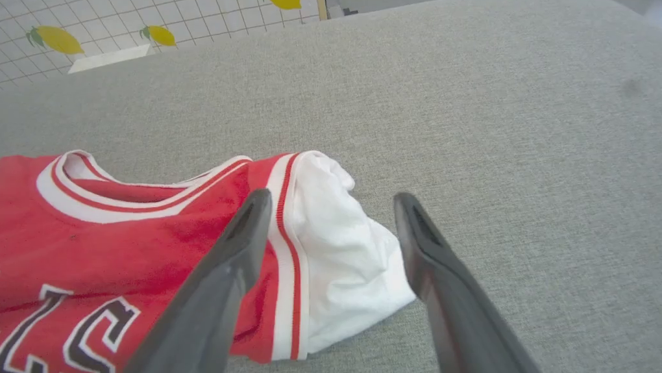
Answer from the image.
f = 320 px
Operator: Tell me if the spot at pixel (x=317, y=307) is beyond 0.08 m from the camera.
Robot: yes
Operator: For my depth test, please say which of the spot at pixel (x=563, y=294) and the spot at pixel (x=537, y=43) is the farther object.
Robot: the spot at pixel (x=537, y=43)
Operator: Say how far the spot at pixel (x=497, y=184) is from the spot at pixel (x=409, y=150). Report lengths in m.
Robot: 0.058 m
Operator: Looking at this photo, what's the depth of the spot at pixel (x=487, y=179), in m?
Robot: 0.206 m
